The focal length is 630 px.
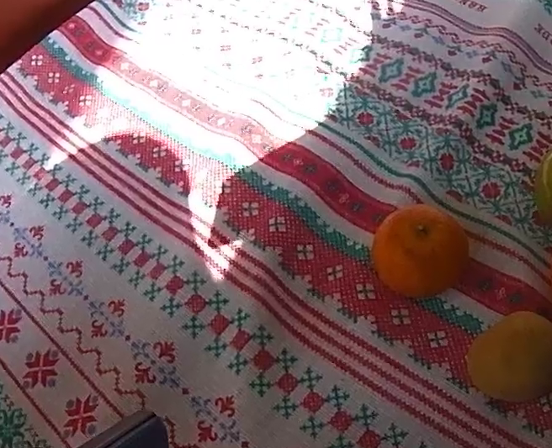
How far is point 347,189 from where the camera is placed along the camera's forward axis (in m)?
0.239

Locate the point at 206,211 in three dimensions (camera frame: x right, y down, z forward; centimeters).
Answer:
(-2.7, -0.5, 24.3)

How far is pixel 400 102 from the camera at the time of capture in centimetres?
26.1

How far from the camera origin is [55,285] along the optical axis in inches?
9.44

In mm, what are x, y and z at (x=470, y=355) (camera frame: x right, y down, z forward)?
(58, 40, 180)

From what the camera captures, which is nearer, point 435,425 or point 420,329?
point 435,425

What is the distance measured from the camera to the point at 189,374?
8.17 inches

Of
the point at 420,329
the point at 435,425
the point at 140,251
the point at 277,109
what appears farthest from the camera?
the point at 277,109

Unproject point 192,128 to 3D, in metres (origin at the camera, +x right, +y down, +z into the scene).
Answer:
(-0.037, -0.042, 0.274)

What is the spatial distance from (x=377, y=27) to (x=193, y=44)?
0.091 meters

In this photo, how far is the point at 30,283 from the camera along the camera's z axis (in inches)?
9.55

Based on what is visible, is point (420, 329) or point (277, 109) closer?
point (420, 329)

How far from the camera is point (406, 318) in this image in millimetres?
206

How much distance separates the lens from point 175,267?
229 millimetres

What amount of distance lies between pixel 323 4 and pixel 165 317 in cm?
17.8

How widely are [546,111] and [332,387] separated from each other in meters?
0.148

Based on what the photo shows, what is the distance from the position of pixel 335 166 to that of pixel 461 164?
5.0 cm

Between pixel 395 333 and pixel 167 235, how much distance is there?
9.5 centimetres

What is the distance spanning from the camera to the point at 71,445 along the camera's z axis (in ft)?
0.644

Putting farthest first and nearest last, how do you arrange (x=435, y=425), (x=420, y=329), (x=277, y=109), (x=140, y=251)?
(x=277, y=109)
(x=140, y=251)
(x=420, y=329)
(x=435, y=425)

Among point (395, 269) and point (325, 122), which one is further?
point (325, 122)

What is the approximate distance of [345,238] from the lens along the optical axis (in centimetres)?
22.8

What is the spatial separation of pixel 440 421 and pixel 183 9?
9.67 inches
